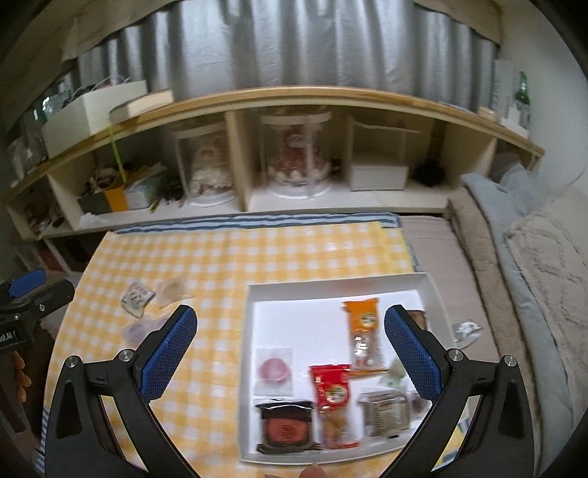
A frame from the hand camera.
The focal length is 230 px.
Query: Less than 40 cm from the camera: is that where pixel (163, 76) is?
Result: No.
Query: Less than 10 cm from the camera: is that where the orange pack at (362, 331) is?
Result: No.
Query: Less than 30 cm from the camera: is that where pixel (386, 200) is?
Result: No.
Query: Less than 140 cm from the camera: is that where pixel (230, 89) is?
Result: Yes.
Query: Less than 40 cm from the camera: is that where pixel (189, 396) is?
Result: Yes.
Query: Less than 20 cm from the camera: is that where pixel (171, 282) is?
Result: No.
